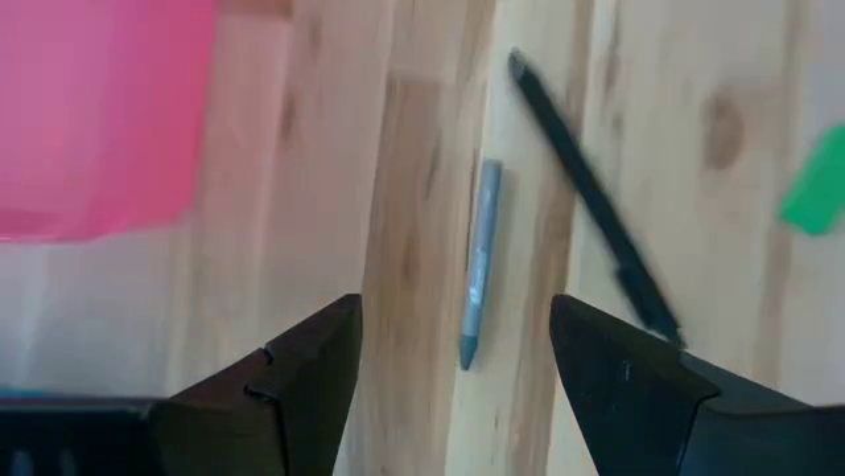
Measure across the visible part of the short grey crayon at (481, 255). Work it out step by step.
Real size ≈ 9.1 cm
Endpoints: (467, 370), (493, 160)
Size in the image = √((493 - 467)² + (370 - 160)²) = 212 px
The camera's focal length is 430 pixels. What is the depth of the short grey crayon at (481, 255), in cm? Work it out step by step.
Depth = focal length × real size / size in the image = 430 × 9.1 / 212 = 18.5 cm
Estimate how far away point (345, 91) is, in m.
0.19
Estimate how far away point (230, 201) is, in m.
0.18
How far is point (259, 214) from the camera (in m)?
0.18
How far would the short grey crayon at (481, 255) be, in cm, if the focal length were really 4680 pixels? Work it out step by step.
Depth = focal length × real size / size in the image = 4680 × 9.1 / 212 = 200.9 cm
